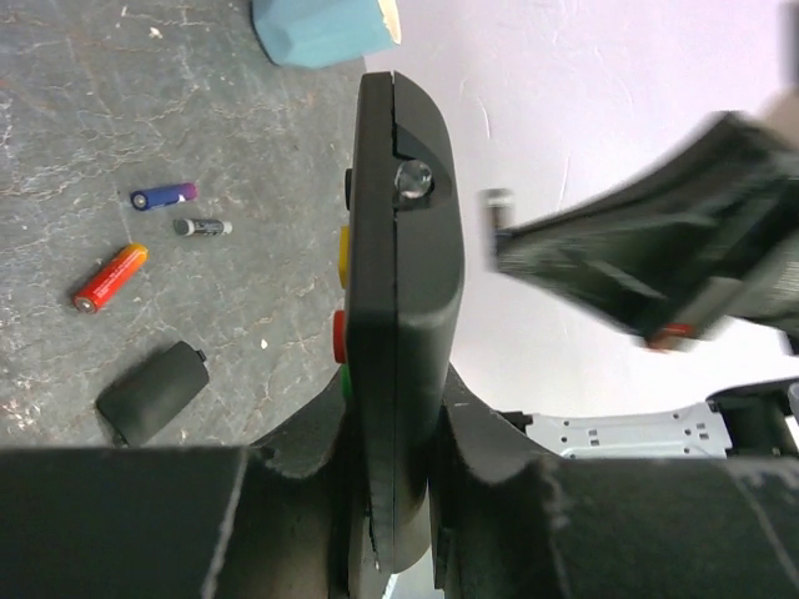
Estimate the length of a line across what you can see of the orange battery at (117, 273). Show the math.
Real size ≈ 4.3 cm
Endpoints: (79, 310), (145, 247)
Size in the image = sqrt((145 - 79)^2 + (310 - 247)^2) = 91 px
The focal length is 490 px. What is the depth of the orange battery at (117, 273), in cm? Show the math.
Distance = focal length * real size / size in the image = 490 * 4.3 / 91 = 23.2 cm
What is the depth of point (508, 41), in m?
0.742
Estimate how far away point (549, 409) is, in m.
0.830
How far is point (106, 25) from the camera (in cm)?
25.0
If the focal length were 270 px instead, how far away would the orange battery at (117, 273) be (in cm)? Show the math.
Distance = focal length * real size / size in the image = 270 * 4.3 / 91 = 12.8 cm
